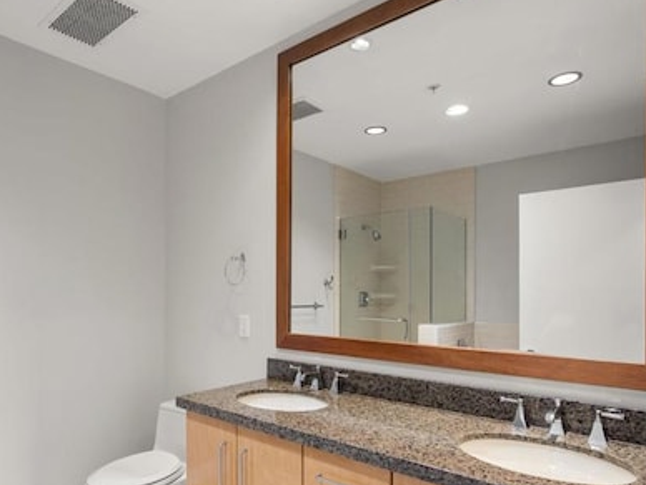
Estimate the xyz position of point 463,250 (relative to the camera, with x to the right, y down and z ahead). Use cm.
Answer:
(49, 4, 166)

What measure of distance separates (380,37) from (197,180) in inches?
49.7

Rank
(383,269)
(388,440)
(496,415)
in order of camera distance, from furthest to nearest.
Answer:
(383,269) > (496,415) > (388,440)

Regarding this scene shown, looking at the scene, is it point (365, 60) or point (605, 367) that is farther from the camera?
point (365, 60)

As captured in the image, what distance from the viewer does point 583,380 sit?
137 centimetres

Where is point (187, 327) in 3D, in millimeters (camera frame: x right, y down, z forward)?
(-826, 517, 2586)

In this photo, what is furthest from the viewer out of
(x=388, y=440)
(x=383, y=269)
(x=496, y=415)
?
(x=383, y=269)

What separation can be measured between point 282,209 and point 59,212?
1.20 m

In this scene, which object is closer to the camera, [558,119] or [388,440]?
[388,440]

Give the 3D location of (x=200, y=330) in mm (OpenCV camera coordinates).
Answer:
(-721, 519, 2507)

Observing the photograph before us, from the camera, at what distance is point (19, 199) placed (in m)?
2.11

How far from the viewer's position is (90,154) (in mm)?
2419

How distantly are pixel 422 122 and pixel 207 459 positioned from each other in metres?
1.53

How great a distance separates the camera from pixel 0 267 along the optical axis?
2005 mm

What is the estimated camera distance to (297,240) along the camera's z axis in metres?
2.15

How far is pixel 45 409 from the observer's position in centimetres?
210

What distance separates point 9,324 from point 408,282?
1894mm

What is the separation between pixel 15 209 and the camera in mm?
2087

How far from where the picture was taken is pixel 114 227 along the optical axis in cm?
249

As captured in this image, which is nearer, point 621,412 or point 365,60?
point 621,412

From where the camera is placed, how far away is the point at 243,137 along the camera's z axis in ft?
7.81

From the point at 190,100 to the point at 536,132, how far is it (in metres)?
1.92

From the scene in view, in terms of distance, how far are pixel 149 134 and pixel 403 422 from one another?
225cm
